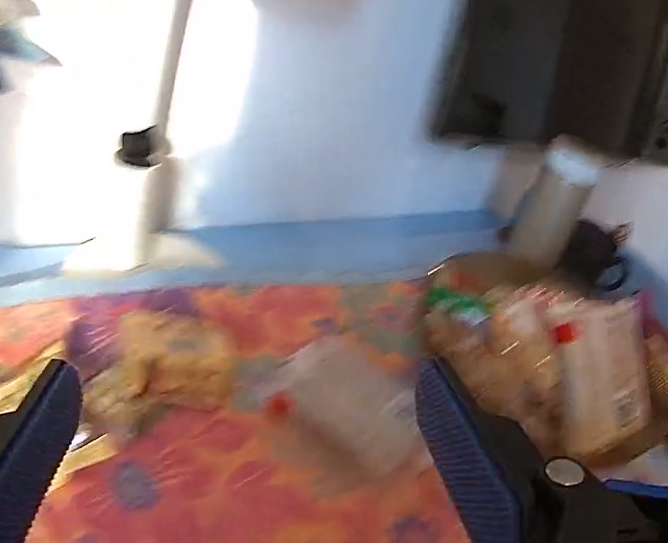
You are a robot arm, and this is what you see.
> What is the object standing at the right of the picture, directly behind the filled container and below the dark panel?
A tall tumbler or flask
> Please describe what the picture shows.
The picture is a blurred view of a surface with a colourful floral covering, on which packets lie beside a container filled with further packets, with a white stand at the left and dark gripper fingers in the foreground.
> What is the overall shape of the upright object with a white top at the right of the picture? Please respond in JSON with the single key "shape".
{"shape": "cylindrical"}
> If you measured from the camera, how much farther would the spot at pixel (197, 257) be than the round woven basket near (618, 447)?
12.0 centimetres.
